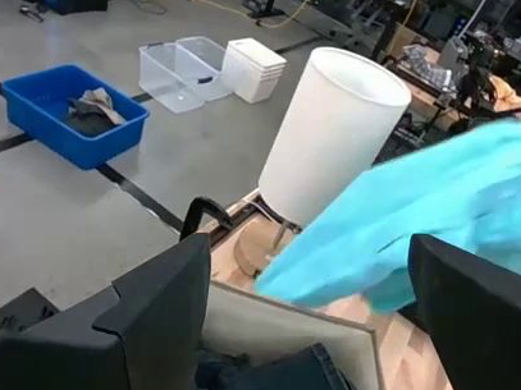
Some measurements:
(1) Would the part of the turquoise garment @ (476, 191) be in the half of this photo touching the neighbouring image if the neighbour went on the left?
Solution: No.
(2) Suppose the picture is shown in a mirror. Does the turquoise garment @ (476, 191) then appear on the right?
Solution: No.
